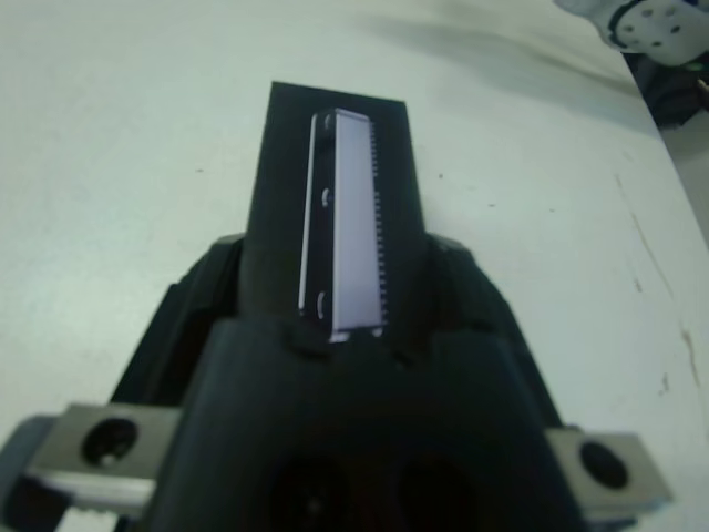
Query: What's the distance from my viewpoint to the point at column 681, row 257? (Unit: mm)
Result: Around 191 mm.
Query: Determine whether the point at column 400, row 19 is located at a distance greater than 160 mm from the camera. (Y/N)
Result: Y.
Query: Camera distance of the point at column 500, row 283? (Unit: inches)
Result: Around 6.4 in.
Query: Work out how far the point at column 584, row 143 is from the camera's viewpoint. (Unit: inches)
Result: Around 8.6 in.
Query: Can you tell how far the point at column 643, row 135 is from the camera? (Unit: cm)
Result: Around 23.4 cm.
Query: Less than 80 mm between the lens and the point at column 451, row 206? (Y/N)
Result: N.
